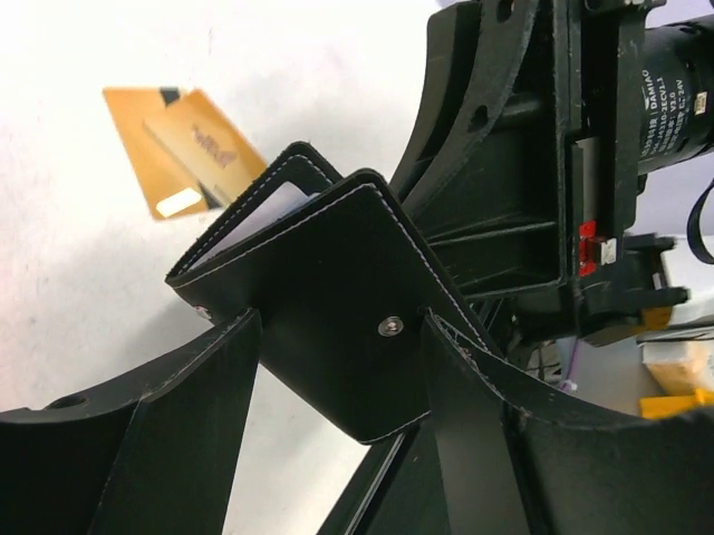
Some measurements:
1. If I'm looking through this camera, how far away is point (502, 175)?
Roughly 15.0 centimeters
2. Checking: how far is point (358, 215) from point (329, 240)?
Roughly 1.1 centimeters
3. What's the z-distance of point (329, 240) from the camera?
Roughly 12.4 centimeters
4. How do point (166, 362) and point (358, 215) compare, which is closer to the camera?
Point (166, 362)
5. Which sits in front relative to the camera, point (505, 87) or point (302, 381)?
Point (505, 87)
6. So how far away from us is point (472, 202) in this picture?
Roughly 15.1 centimeters
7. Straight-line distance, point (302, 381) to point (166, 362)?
Roughly 6.8 centimeters
